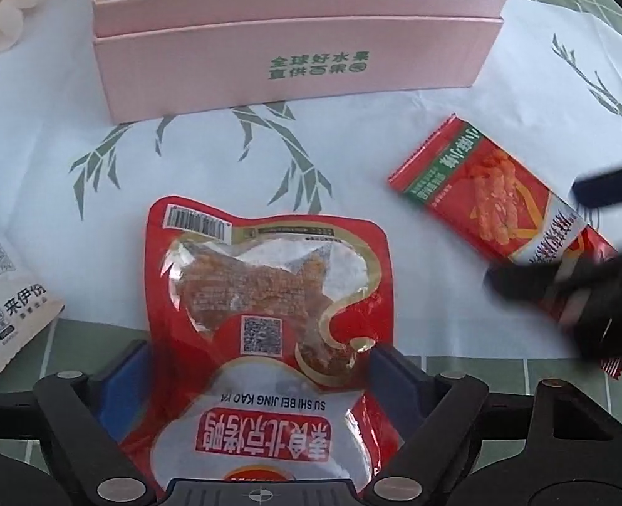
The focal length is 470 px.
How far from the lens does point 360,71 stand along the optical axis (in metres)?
0.214

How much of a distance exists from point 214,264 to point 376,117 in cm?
12.1

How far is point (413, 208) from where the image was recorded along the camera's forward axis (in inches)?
7.96

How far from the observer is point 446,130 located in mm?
217

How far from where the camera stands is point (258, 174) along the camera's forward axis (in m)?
0.197

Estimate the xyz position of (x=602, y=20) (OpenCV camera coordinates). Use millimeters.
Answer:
(282, -212, 338)

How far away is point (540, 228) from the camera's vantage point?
194mm

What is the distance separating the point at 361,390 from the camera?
5.44 inches

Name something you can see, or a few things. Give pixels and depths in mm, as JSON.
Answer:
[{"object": "open pink box", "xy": [294, 52], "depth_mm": 193}, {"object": "long red snack packet", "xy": [496, 209], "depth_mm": 196}, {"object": "red roast-duck snack pouch", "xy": [267, 328], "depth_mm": 141}]

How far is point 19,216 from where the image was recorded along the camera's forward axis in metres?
0.172

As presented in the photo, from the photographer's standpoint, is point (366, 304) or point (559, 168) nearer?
point (366, 304)

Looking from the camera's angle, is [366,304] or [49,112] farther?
[49,112]

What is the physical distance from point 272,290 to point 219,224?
32 millimetres

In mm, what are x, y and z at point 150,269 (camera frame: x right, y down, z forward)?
(-51, 5, 144)

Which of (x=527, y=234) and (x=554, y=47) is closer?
(x=527, y=234)

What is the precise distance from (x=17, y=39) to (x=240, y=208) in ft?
0.606

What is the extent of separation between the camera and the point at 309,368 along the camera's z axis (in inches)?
5.42

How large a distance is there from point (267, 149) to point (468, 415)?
152mm
